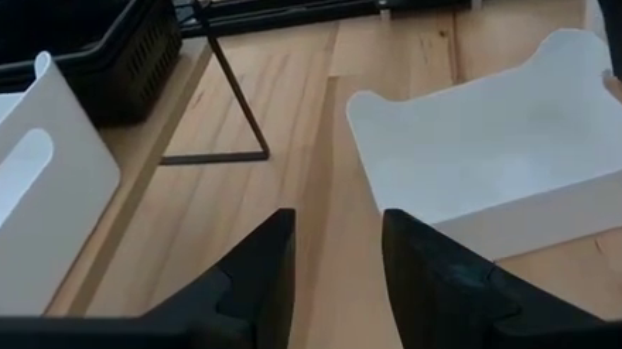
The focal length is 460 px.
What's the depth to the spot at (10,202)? 214 millimeters
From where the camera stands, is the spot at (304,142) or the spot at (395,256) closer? the spot at (395,256)
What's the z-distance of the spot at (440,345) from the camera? 76 millimeters
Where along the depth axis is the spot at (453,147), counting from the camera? 412 millimeters
